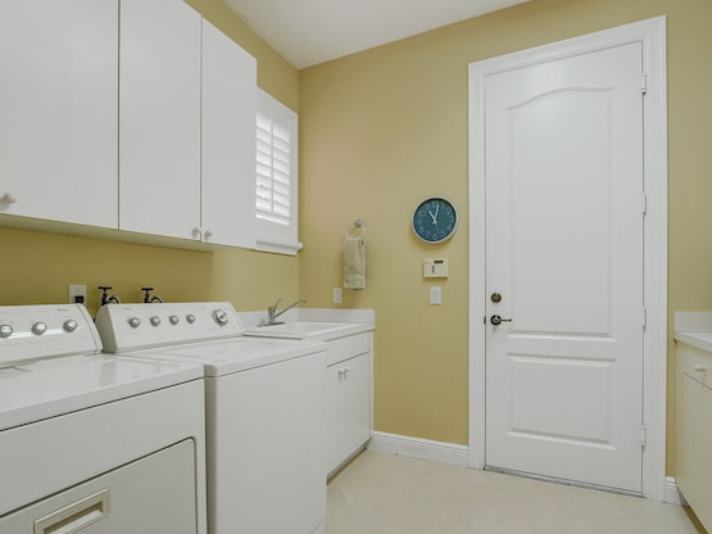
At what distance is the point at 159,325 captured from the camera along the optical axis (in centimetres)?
172

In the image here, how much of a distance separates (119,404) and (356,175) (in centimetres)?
233

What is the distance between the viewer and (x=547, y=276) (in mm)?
2460

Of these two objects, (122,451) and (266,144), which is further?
(266,144)

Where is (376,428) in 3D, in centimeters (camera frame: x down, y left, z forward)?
(111, -14, 287)

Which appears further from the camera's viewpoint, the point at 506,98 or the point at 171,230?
the point at 506,98

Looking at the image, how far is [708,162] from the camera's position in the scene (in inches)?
85.2

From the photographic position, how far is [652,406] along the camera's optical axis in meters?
2.23

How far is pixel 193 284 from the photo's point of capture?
2254 mm

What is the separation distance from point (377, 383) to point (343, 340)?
23.5 inches

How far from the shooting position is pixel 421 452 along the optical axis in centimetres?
271

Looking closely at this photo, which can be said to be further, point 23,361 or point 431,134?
point 431,134

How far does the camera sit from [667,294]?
87.1 inches

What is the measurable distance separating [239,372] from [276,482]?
18.5 inches

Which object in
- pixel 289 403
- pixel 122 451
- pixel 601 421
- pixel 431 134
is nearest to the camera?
pixel 122 451

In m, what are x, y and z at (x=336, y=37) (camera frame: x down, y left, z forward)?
(-1.57, 0.14, 2.86)

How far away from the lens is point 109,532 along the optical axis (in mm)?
956

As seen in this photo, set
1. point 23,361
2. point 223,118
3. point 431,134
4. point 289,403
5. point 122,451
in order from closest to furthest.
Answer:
point 122,451
point 23,361
point 289,403
point 223,118
point 431,134

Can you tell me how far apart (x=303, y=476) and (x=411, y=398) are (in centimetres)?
124

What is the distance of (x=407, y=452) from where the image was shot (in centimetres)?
275

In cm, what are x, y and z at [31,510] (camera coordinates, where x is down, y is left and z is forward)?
(49, 65, 81)

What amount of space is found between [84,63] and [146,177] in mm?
405

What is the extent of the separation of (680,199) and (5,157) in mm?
2847
